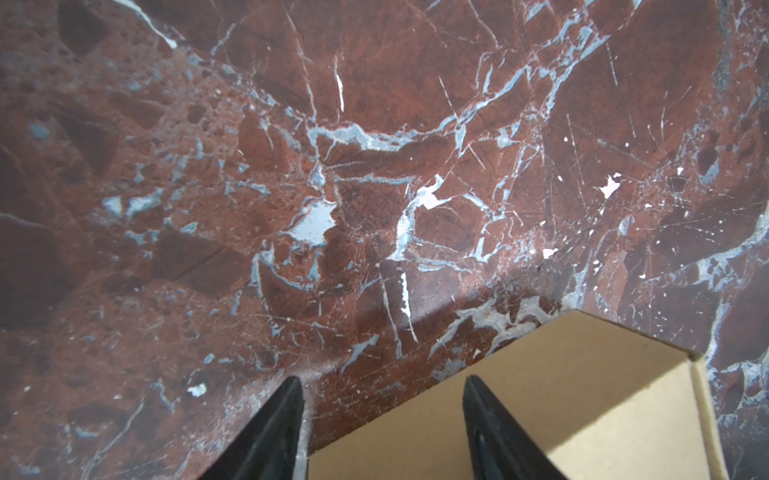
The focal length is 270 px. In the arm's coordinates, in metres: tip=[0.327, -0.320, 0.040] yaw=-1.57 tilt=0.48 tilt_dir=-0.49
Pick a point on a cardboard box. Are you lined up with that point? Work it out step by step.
Cardboard box: at (629, 411)
Where the gripper would land: (368, 353)
Gap right in the picture ≈ 0.080 m
Gap up in the picture ≈ -0.004 m
Picture right, in the arm's axes = (cos(yaw), sin(yaw)) = (cos(-1.57), sin(-1.57)) = (0.001, -1.000)
Picture up, in the arm's axes = (-sin(yaw), cos(yaw)) = (1.000, 0.001)
Move = gap right × picture right + gap up × picture up = 0.080 × (0.001, -1.000) + (-0.004) × (1.000, 0.001) = (-0.004, -0.080) m
Target = tip + move = (0.327, -0.320) + (-0.004, -0.080) = (0.323, -0.400) m
Length of the move = √((-0.004)² + (-0.080)²) = 0.080 m
Lined up (within 0.02 m)? 0.080 ≥ 0.02, so no
